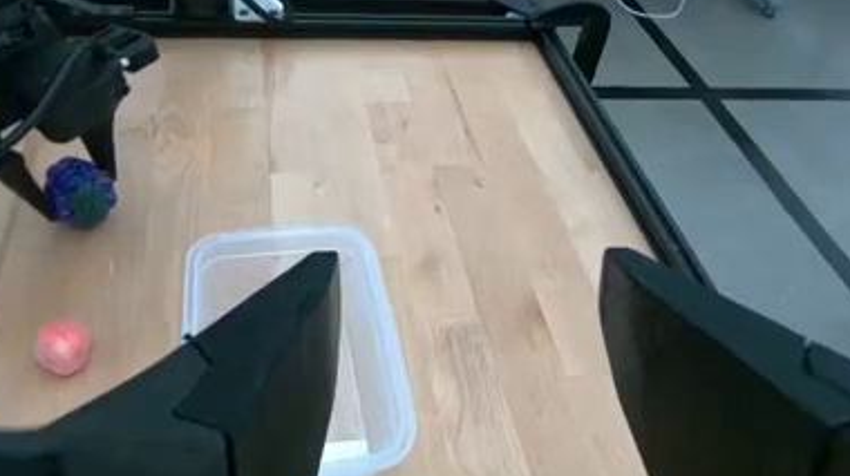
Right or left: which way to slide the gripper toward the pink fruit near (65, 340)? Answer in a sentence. To grasp the pink fruit near (65, 340), the jaws have to slide left.
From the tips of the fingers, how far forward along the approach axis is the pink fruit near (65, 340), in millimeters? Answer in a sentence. For the fingertips to be even with the pink fruit near (65, 340), the arm must advance 271 millimeters.
